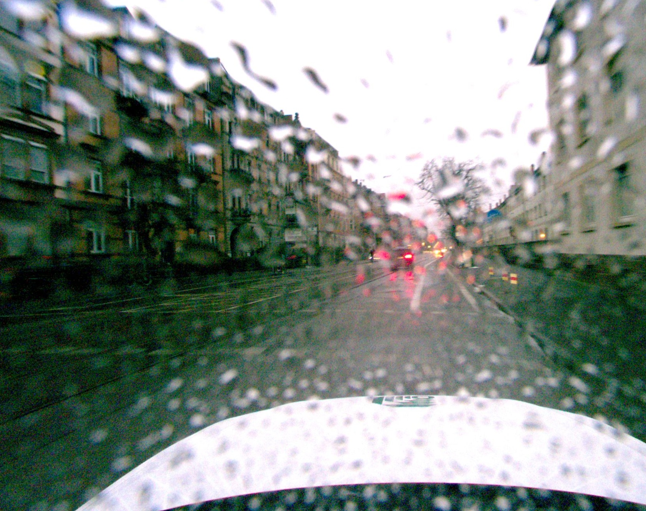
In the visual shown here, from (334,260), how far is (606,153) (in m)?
40.7

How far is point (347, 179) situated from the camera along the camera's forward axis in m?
78.8

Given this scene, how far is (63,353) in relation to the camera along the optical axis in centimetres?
749

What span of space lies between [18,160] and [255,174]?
77.8ft

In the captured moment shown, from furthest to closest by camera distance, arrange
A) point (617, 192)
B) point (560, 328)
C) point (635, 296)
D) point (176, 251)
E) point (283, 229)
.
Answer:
point (283, 229)
point (176, 251)
point (617, 192)
point (635, 296)
point (560, 328)

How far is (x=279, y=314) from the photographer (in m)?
10.2

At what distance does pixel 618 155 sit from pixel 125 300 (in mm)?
22670

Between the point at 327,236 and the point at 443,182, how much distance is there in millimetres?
33497

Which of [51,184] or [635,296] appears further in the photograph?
[51,184]

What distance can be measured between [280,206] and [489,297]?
39.2 m

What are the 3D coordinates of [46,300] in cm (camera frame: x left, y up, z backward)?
(1077, -175, -1793)

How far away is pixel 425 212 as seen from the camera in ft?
107

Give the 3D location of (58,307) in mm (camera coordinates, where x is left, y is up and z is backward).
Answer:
(9236, -1831, -15986)

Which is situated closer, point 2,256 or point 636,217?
point 636,217

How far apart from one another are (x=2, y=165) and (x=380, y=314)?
21.4 m

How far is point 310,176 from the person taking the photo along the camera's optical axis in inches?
2365

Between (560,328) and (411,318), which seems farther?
(411,318)

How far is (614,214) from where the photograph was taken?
9.51 m

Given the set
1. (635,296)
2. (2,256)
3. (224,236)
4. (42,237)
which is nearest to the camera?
(635,296)

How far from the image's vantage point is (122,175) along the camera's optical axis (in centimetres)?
2380

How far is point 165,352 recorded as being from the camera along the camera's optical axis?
6984 mm

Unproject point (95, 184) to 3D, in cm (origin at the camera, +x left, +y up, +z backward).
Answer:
(1365, 435, -2699)

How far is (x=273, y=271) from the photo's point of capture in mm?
34741
